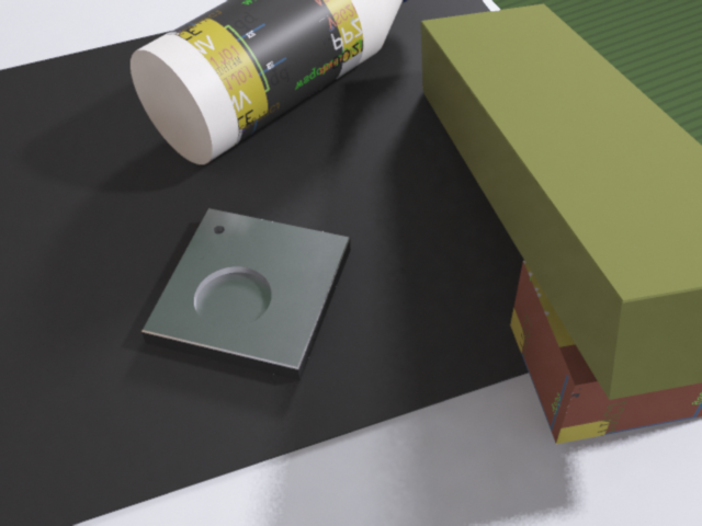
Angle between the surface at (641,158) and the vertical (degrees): 75
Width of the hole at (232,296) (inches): 1.2
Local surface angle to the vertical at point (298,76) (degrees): 7
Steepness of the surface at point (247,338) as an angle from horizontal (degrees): 0
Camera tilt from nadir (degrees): 40
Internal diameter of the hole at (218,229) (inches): 0.2
